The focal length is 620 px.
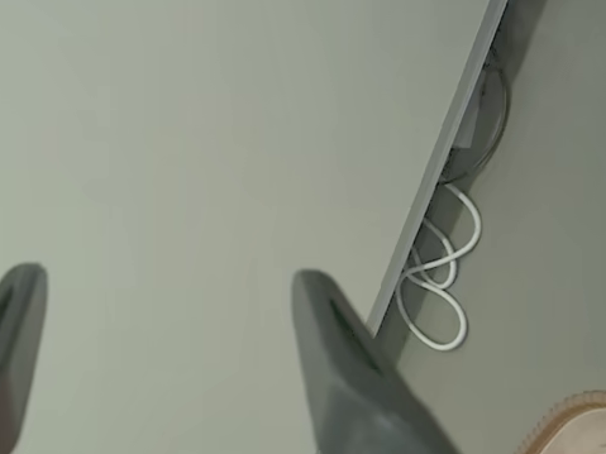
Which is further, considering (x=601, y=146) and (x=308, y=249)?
(x=308, y=249)

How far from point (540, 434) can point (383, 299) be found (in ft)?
1.25

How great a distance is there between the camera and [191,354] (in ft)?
2.57

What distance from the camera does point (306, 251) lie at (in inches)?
30.35

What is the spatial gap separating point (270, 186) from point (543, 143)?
0.971 feet

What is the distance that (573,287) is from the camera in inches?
26.08

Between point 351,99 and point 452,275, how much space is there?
273 mm

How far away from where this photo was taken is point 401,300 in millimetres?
922

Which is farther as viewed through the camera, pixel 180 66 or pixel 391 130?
pixel 391 130

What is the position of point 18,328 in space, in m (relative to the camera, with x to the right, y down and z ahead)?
(-0.041, 0.015, 0.084)

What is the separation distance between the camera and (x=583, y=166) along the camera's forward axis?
67.8cm

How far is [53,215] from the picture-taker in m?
0.65

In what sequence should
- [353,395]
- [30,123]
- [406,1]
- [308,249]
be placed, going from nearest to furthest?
[353,395] < [30,123] < [406,1] < [308,249]

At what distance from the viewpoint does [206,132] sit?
0.67 m

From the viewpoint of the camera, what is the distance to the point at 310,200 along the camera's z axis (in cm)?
74.5

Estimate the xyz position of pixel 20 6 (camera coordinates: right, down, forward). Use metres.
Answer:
(-0.270, -0.214, 0.563)

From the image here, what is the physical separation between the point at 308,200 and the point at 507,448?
34.3 cm

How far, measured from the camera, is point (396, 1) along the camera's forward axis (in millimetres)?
685

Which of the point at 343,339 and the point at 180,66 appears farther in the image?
the point at 180,66

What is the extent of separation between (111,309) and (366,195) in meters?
0.33

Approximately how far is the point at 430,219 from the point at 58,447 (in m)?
0.59

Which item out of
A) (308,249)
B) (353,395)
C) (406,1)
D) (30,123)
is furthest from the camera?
(308,249)

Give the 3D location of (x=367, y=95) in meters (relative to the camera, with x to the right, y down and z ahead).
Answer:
(0.067, -0.145, 0.716)
